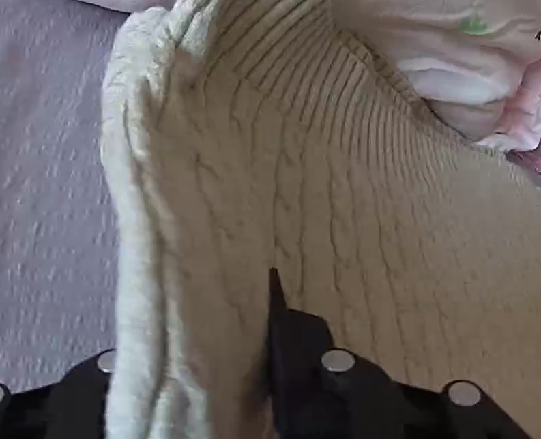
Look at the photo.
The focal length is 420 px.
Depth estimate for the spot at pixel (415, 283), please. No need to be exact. 18 cm
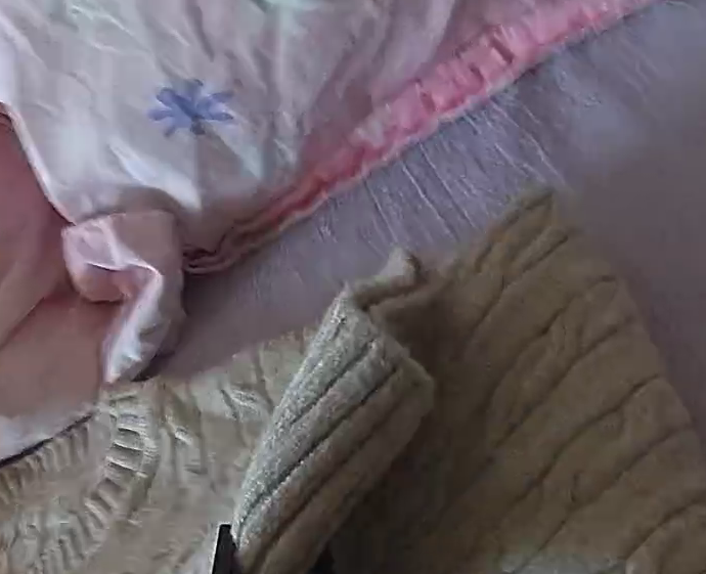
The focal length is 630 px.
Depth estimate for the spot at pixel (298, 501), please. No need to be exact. 10 cm
